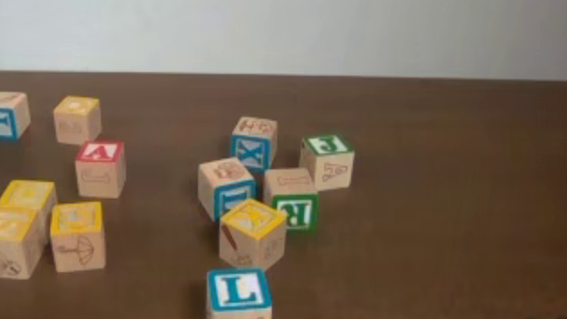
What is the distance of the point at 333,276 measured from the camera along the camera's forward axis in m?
0.367

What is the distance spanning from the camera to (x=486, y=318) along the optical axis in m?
0.350

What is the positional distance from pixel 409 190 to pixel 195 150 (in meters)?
0.171

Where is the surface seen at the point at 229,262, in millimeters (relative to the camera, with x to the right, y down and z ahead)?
(-35, 64, 367)

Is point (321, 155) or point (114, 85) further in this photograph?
point (114, 85)

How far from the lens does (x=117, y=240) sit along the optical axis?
0.377 metres

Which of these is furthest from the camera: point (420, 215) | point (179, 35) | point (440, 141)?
point (179, 35)

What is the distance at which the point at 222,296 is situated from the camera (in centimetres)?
29.8

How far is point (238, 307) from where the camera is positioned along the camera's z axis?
295mm

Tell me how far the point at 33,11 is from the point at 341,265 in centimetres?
42.1

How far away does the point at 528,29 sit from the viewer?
634mm

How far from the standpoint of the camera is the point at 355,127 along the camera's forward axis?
0.541 metres

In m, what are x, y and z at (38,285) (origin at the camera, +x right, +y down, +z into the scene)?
(-0.147, 0.076, 0.334)

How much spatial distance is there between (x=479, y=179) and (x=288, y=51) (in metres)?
0.243

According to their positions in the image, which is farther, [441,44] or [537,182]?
[441,44]

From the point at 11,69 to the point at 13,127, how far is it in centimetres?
16.7

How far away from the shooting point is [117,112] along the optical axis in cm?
53.6

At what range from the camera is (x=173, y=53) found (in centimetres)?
61.6

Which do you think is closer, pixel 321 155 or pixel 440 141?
pixel 321 155

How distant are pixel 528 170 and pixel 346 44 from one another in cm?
22.3

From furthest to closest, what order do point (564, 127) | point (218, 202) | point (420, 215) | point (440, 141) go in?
point (564, 127)
point (440, 141)
point (420, 215)
point (218, 202)

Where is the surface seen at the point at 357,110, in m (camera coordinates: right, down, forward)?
(0.067, -0.046, 0.571)

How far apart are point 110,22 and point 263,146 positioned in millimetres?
254
